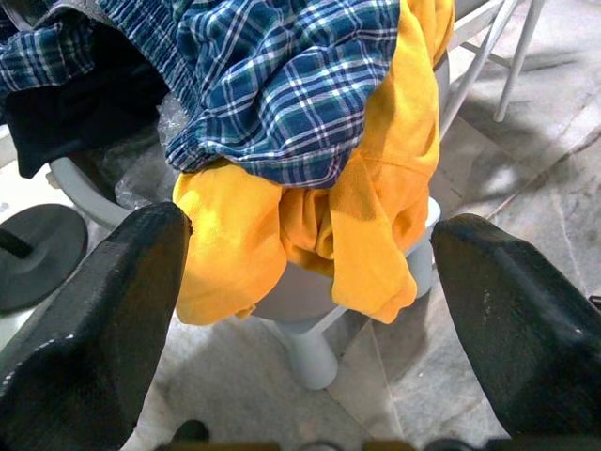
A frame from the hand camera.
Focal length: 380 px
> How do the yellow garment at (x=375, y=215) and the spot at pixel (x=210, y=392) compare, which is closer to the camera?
I'd say the yellow garment at (x=375, y=215).
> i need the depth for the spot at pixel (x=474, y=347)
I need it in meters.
That's 0.082 m.
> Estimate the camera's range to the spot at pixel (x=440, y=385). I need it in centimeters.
Roughly 70.1 cm.
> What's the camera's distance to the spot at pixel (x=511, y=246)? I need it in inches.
That's 3.0 in.
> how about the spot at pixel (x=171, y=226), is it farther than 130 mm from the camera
No.
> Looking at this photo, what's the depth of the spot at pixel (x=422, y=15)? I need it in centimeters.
Depth: 24.9 cm.
